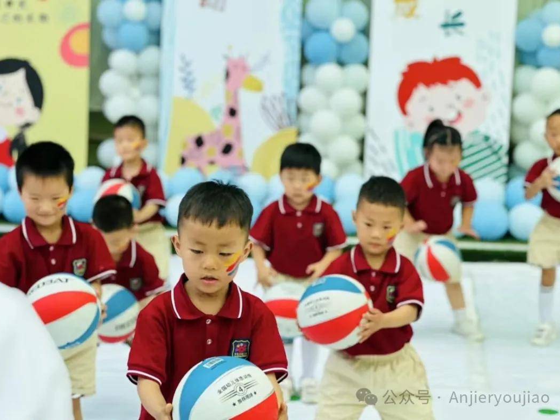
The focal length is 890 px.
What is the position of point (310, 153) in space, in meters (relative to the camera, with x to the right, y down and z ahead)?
(0.15, -0.28, 4.46)

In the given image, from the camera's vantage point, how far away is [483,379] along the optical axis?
4.66 meters

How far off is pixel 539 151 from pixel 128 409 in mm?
5216

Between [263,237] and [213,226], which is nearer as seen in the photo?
[213,226]

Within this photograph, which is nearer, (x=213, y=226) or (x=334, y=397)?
(x=213, y=226)

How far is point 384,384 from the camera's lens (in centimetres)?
331

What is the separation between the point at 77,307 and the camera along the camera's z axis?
3428 millimetres

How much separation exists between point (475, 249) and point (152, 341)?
573cm

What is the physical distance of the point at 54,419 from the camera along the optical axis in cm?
158

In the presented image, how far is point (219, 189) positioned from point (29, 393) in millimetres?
925

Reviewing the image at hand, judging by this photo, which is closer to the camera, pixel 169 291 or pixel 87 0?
pixel 169 291

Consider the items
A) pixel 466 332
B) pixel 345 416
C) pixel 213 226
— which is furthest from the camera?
pixel 466 332

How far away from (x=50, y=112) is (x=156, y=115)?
1.00 metres

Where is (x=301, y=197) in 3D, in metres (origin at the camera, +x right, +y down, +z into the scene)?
(0.11, -0.06, 4.57)

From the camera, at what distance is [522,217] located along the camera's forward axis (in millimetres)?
7758

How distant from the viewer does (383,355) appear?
3365mm

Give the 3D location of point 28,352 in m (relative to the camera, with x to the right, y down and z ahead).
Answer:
(-0.45, 0.26, 1.61)

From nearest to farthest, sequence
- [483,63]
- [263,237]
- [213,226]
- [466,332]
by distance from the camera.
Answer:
[213,226] < [263,237] < [466,332] < [483,63]

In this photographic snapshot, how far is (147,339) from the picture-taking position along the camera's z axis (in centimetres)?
235

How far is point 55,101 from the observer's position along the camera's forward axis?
8.39m

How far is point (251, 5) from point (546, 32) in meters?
2.69

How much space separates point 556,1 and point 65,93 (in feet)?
15.1

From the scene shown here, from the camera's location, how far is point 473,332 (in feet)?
18.0
